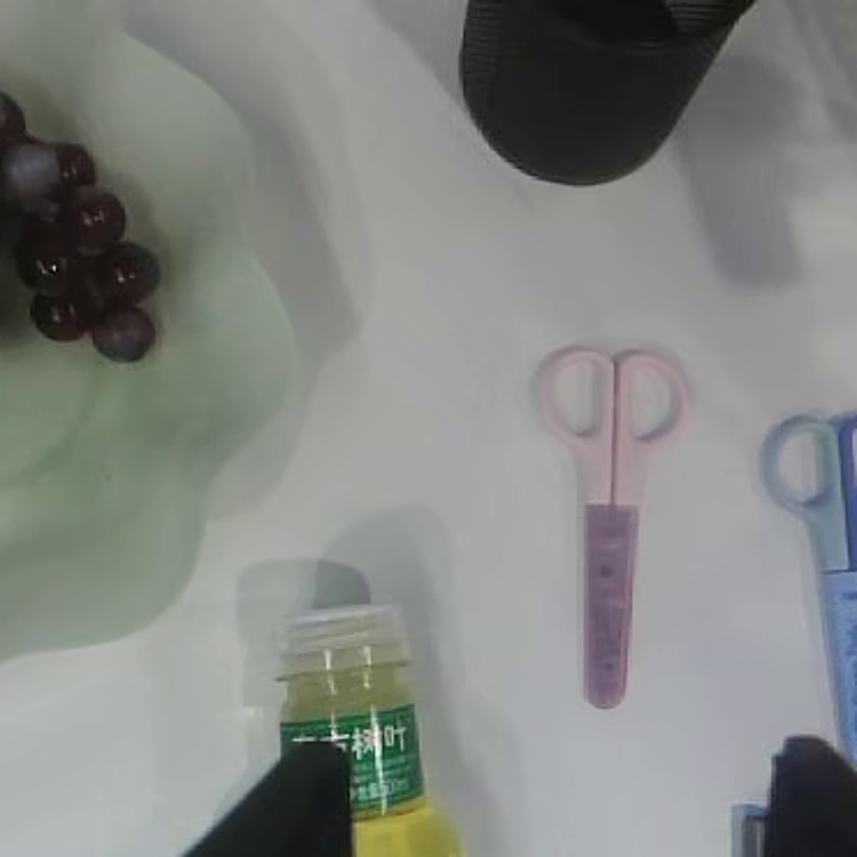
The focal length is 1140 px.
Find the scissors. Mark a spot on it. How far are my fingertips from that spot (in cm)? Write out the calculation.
Where the fingertips would meet: at (562, 818), depth: about 12.0 cm
Scissors: at (841, 510), depth: about 40.0 cm
Forward = object depth - fingertip depth = 40.0 - 12.0 = 28.0 cm
Right of the fingertips: about 10.3 cm
Down from the fingertips: about -3.5 cm
Total distance = sqrt(forward^2 + right^2 + down^2) = sqrt(28.0^2 + 10.3^2 + (-3.5)^2) = 30.0 cm
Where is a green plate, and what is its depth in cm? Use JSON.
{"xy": [12, 510], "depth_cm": 36.2}
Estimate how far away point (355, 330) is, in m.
0.38
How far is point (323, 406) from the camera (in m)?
0.38
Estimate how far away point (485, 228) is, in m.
0.39
